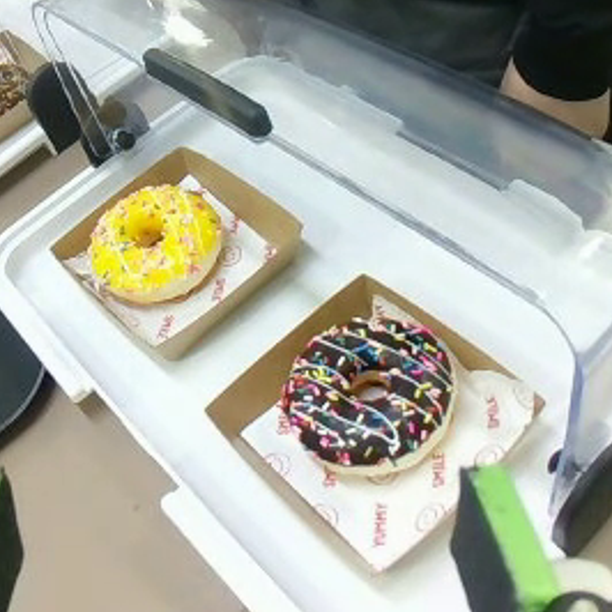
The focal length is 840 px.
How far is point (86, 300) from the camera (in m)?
0.597
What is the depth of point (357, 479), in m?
0.413
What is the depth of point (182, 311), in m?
0.533
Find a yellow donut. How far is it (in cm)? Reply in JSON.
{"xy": [159, 242], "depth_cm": 56.2}
